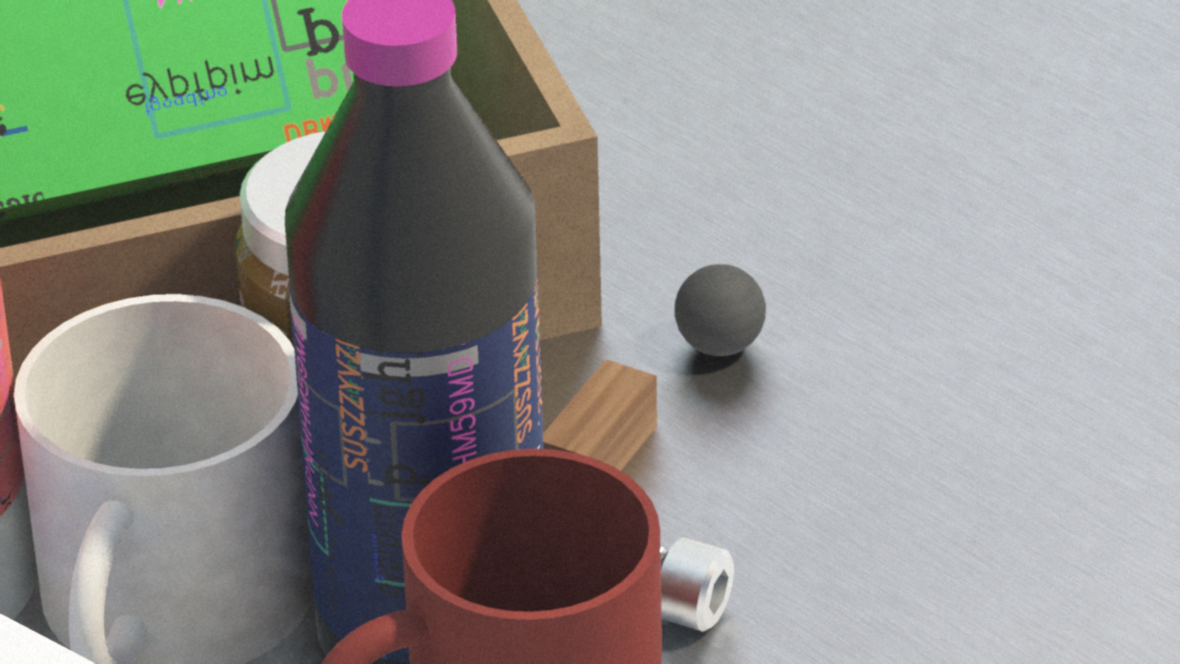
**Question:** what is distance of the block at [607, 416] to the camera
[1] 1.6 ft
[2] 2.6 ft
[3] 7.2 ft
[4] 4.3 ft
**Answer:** [4] 4.3 ft

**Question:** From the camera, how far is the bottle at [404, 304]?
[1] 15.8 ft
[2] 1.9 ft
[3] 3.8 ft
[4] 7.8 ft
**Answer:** [3] 3.8 ft

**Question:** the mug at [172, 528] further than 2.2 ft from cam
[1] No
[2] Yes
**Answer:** [2] Yes

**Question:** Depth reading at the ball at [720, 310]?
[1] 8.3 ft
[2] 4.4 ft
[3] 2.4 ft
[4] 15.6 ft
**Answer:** [2] 4.4 ft

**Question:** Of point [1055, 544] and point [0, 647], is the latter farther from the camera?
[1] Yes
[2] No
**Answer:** [2] No

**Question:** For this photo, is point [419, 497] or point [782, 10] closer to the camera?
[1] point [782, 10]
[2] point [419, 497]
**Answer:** [2] point [419, 497]

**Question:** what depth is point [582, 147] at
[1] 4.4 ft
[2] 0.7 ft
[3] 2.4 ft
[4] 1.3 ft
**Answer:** [1] 4.4 ft

